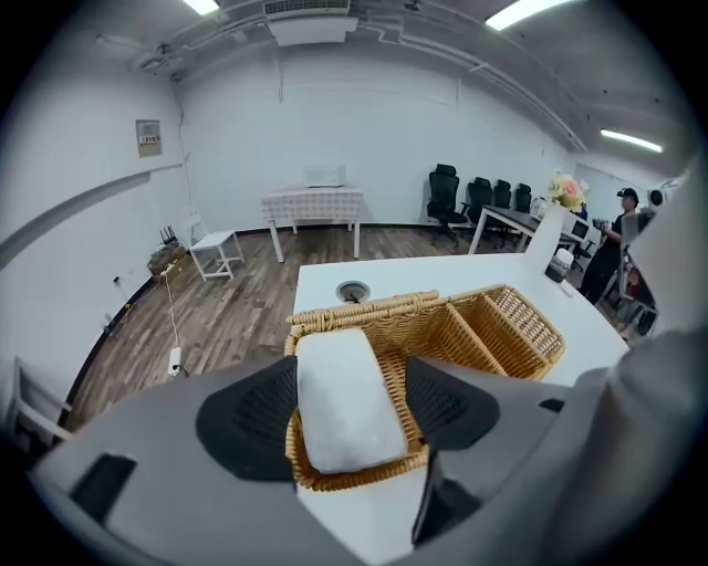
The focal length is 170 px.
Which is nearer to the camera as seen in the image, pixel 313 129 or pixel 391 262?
pixel 391 262

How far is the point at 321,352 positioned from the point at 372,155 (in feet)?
8.98

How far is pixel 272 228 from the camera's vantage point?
5.256 feet

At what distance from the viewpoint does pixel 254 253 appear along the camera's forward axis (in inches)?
80.26

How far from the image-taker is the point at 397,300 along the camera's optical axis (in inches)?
6.94

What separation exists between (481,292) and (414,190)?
2.79 metres

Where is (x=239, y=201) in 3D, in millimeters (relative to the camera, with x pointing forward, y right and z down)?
(2268, -1858, -1264)

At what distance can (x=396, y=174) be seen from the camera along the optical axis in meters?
2.28

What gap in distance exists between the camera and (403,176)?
2.30 meters

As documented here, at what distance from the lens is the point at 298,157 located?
2.03 meters

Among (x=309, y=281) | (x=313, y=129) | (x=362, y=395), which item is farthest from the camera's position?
(x=313, y=129)

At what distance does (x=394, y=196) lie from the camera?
97.46 inches

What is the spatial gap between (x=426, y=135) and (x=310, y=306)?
299.4 centimetres

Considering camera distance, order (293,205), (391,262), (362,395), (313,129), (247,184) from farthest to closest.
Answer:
(247,184) > (313,129) > (293,205) > (391,262) > (362,395)

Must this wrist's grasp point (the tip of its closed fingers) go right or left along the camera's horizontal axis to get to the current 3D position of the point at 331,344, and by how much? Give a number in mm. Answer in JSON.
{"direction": "left", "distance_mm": 26}

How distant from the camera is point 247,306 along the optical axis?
130.6 cm

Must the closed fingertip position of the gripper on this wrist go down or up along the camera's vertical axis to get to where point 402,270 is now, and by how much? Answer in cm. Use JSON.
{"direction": "up", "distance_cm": 7.6}

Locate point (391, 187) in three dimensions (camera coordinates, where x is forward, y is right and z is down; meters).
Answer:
(2.393, 0.580, -1.441)

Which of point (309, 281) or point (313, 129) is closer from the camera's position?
point (309, 281)

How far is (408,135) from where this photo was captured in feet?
6.37

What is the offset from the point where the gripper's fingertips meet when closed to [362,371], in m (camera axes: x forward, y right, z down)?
(0.001, -0.002, 0.014)

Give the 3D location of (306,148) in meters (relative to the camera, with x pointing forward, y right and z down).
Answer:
(1.974, -0.665, -1.858)

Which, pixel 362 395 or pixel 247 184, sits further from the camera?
pixel 247 184

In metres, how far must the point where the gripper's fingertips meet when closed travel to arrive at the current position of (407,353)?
0.14

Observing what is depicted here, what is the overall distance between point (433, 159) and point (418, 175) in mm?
351

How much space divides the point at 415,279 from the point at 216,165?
3.25 m

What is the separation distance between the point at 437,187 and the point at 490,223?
117.1cm
